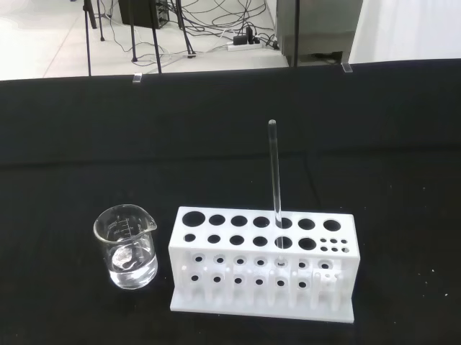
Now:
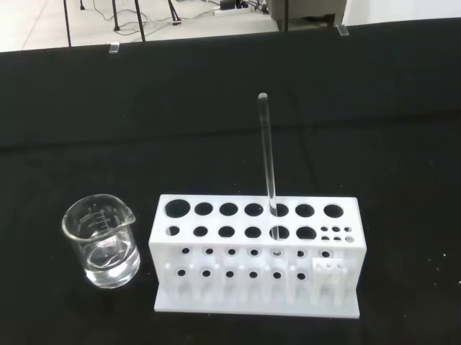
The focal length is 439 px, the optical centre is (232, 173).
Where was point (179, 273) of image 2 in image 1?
[193, 278]
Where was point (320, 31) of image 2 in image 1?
[327, 67]
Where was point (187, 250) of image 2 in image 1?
[200, 258]
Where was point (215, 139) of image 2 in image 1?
[228, 162]
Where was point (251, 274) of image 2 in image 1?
[258, 281]
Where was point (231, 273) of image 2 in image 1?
[239, 279]
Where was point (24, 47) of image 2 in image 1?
[47, 74]
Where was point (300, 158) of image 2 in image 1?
[305, 181]
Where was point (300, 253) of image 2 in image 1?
[301, 264]
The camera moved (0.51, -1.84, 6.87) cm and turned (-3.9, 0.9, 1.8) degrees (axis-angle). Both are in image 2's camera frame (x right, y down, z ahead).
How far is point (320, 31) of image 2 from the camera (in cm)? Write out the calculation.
In image 1: (327, 67)
Lens distortion: small
Corrected for the turn = (327, 67) rotated by (3.9, -0.9, -1.8) degrees = (318, 32)
Disparity in x = 318 - 320 = -2 px, too small to triangulate
Estimated depth ~ 96.9 cm
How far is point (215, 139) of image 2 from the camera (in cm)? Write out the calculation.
In image 1: (228, 162)
Lens distortion: small
Corrected for the turn = (228, 162) rotated by (3.9, -0.9, -1.8) degrees = (220, 132)
Disparity in y = 132 - 139 = -7 px, too small to triangulate
Estimated depth ~ 71.7 cm
